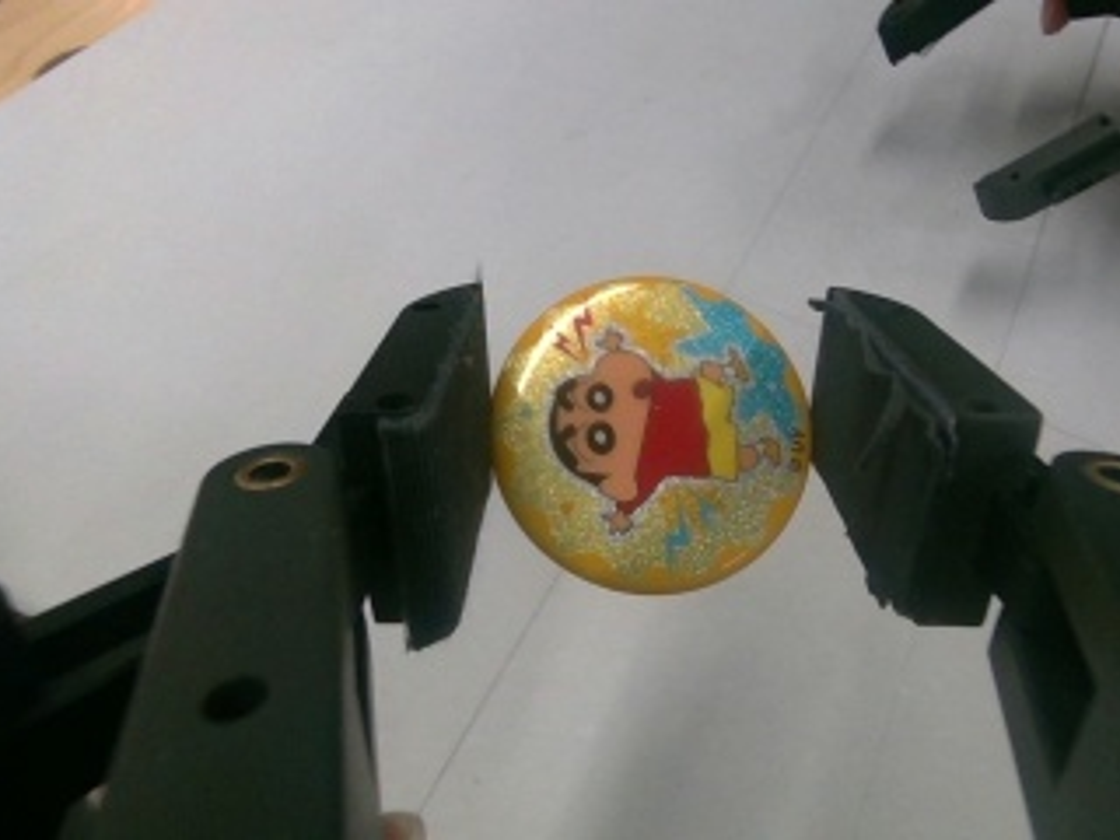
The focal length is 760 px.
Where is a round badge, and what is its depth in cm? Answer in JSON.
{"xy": [649, 407], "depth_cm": 9.2}
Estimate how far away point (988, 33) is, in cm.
35.7
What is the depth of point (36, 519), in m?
0.21
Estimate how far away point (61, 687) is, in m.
0.06
